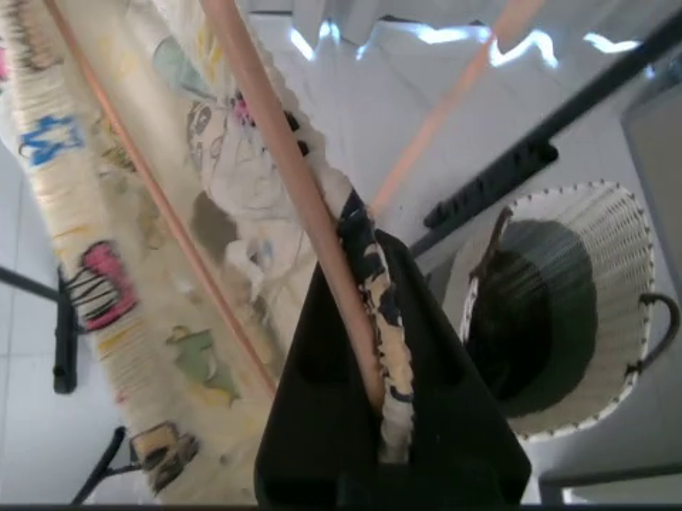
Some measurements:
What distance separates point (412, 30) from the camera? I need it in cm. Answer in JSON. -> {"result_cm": 136.1}
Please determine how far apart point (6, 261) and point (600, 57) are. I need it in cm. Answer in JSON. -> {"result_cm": 178.2}
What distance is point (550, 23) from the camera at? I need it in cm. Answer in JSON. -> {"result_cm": 136.3}
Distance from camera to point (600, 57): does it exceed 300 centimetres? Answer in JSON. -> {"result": false}
